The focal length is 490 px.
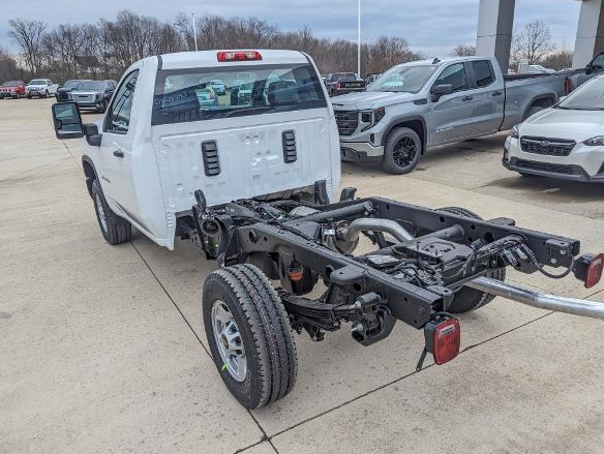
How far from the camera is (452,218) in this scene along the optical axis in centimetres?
328

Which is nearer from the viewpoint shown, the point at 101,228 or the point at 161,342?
the point at 161,342

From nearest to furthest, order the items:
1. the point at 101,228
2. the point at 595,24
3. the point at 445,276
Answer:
the point at 445,276 → the point at 101,228 → the point at 595,24

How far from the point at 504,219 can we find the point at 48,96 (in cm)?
4874

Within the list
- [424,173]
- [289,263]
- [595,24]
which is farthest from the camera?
[595,24]

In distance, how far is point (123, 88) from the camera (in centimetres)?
459

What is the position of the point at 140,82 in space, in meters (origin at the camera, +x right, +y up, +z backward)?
(-1.31, 1.17, -3.99)

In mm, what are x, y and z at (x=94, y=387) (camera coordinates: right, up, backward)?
(-1324, -1023, -3159)

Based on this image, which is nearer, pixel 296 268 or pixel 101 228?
pixel 296 268

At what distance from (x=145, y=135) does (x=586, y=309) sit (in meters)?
3.15

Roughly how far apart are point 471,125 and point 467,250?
7.58 m

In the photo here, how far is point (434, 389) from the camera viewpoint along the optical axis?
298cm

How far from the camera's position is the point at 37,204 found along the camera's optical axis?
788cm

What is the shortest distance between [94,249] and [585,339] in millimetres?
4903

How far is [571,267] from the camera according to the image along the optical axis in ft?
8.86

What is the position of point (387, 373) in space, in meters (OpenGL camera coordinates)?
(0.54, -0.94, -3.15)

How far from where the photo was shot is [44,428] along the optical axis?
9.24 feet

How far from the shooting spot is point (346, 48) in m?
64.2

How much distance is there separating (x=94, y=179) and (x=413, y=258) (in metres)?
4.21

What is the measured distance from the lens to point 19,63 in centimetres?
7246

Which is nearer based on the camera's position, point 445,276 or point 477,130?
point 445,276

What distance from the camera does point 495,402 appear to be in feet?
9.29

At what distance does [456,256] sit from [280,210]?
5.91ft
